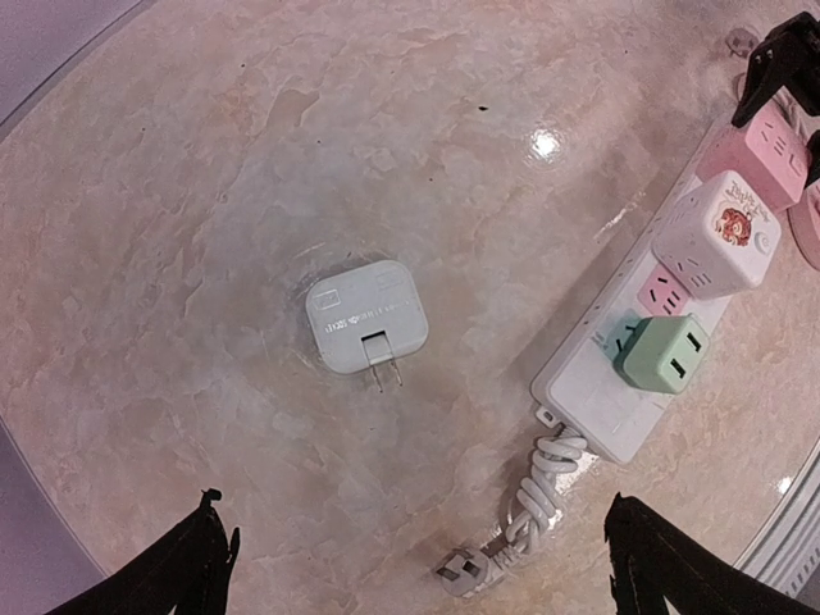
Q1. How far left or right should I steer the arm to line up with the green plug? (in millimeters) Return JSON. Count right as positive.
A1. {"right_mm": 130}

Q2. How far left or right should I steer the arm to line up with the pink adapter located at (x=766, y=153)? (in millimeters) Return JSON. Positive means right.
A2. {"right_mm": 230}

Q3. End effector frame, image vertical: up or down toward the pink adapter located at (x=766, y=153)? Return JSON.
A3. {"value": "up"}

